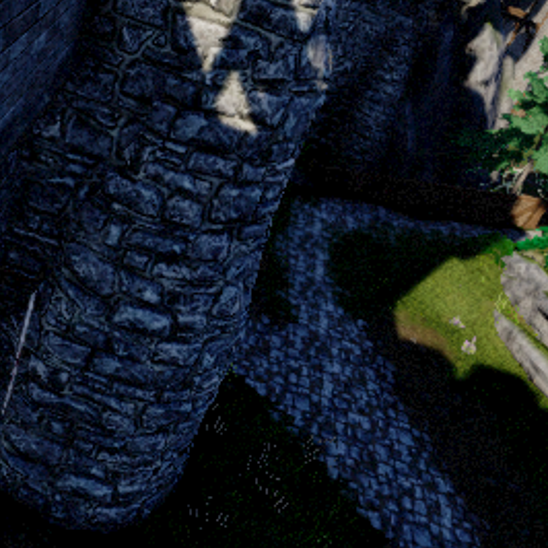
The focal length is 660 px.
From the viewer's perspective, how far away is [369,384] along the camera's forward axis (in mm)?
19214

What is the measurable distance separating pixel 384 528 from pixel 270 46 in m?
11.4

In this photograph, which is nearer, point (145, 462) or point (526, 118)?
point (145, 462)

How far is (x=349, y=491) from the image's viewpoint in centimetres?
1603

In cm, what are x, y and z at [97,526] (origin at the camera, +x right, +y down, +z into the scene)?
(-343, 484, 1244)

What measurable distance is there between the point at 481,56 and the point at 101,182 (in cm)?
2481

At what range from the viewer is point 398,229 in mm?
26509

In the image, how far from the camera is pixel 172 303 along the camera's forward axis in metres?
10.1

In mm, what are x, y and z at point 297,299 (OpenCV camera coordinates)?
(541, 762, 21009)

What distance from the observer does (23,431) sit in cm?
1163

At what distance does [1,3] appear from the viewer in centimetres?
452

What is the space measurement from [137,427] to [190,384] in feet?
4.40

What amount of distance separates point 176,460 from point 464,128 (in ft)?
67.9

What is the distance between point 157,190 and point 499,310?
54.8 feet

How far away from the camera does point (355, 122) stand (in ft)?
95.3

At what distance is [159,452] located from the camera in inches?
475

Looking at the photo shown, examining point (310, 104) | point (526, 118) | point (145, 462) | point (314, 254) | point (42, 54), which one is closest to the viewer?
point (42, 54)

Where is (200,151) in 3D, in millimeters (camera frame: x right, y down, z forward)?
(-1046, -1687, 8959)

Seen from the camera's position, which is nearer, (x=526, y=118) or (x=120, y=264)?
(x=120, y=264)

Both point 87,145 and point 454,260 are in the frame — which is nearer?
point 87,145

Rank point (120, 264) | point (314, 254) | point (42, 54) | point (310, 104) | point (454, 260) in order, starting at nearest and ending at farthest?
point (42, 54)
point (310, 104)
point (120, 264)
point (314, 254)
point (454, 260)

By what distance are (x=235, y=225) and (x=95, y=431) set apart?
4.65 metres

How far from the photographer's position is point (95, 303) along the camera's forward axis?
394 inches
